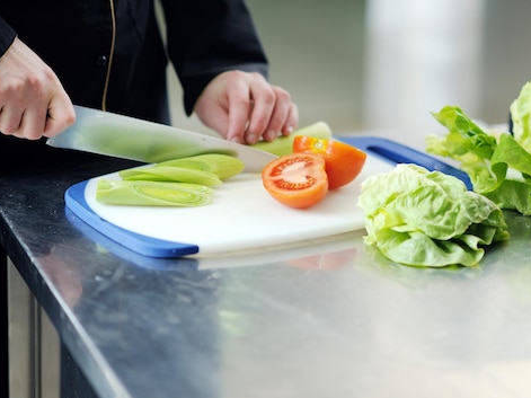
viewer distance to the cutting board at pixel 238,212	1.31 meters
estimated depth of the leafy lettuce at pixel 527,155	1.32 meters
dist the lettuce head at pixel 427,218 to the leafy lettuce at pixel 527,155	0.14 meters
farthest of the knife and the surface at 421,298	the knife
closer: the surface at 399,238 or the surface at 285,109	the surface at 399,238
distance from camera to the lettuce head at pixel 427,218	1.23 meters
real distance the knife at pixel 147,141 to the cutting board at pixel 238,212	0.14 meters
the surface at 33,245 depth value	1.24 meters
